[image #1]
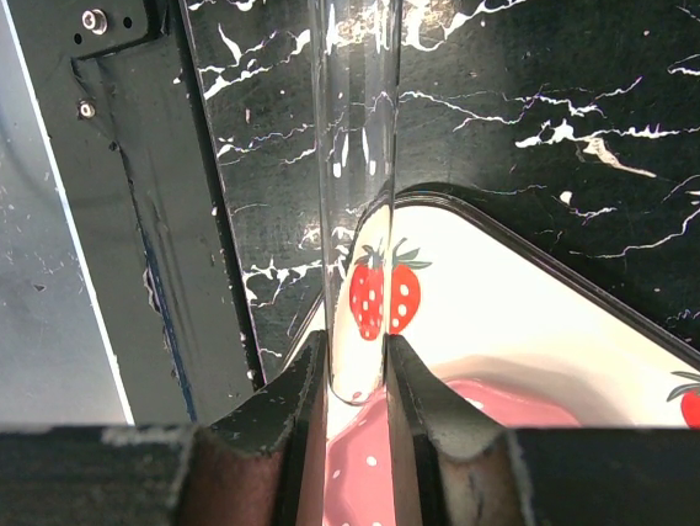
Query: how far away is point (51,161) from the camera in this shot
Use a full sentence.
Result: From the viewpoint of this photo, point (51,161) is 34.5 centimetres away.
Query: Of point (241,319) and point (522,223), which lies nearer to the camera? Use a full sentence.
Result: Of point (241,319) and point (522,223), the lower depth value goes to point (522,223).
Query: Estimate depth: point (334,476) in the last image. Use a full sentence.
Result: The estimated depth of point (334,476) in the last image from the camera is 30.3 centimetres.
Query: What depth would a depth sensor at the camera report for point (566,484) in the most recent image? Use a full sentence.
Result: The camera's distance to point (566,484) in the most recent image comes out to 3.0 centimetres.
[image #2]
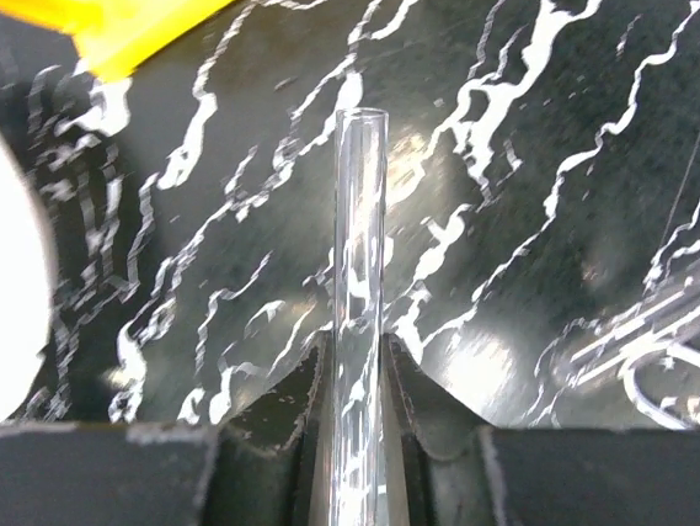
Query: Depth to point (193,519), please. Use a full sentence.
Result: Point (193,519) has a depth from the camera of 3.1 centimetres.
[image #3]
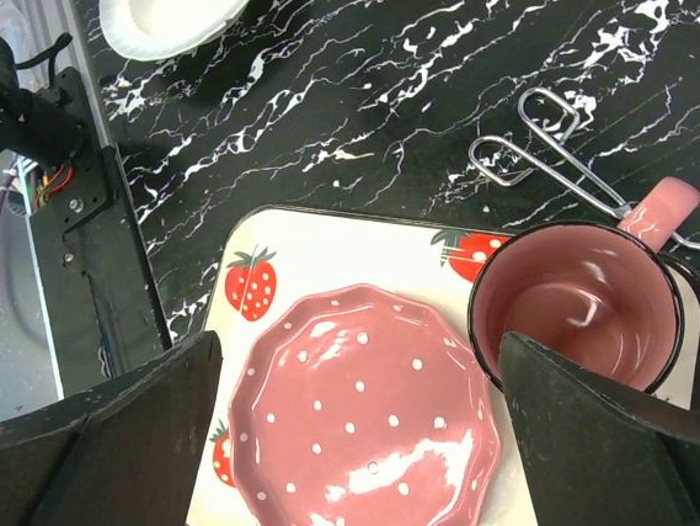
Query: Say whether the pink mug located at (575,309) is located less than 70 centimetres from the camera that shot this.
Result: yes
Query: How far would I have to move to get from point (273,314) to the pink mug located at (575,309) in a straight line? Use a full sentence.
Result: Point (273,314) and the pink mug located at (575,309) sit about 22.6 centimetres from each other.
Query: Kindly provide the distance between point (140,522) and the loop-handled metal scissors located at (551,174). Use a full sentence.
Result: The real-world distance between point (140,522) and the loop-handled metal scissors located at (551,174) is approximately 32.7 centimetres.
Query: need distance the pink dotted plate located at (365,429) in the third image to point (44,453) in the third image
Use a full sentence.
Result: The pink dotted plate located at (365,429) in the third image and point (44,453) in the third image are 28.5 centimetres apart.
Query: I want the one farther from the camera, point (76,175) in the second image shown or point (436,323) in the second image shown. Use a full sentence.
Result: In terms of distance to the camera, between point (76,175) in the second image shown and point (436,323) in the second image shown the larger belongs to point (76,175) in the second image shown.
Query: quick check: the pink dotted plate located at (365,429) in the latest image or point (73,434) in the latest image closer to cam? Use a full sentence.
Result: Weighing the pink dotted plate located at (365,429) in the latest image against point (73,434) in the latest image for camera distance, the nearer is point (73,434) in the latest image.
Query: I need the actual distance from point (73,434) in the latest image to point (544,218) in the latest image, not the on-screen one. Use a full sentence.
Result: The distance of point (73,434) in the latest image from point (544,218) in the latest image is about 32.2 centimetres.
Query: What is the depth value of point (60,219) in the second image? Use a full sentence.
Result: The distance between the lens and point (60,219) in the second image is 28.1 centimetres.
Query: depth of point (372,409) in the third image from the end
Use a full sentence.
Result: The scene depth at point (372,409) in the third image from the end is 27.6 centimetres.
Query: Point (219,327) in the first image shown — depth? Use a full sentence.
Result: The camera is separated from point (219,327) in the first image shown by 33.1 centimetres.
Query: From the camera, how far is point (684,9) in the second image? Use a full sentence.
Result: Point (684,9) in the second image sits 15.4 centimetres from the camera.
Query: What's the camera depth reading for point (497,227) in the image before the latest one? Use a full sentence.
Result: Point (497,227) in the image before the latest one has a depth from the camera of 18.8 centimetres.
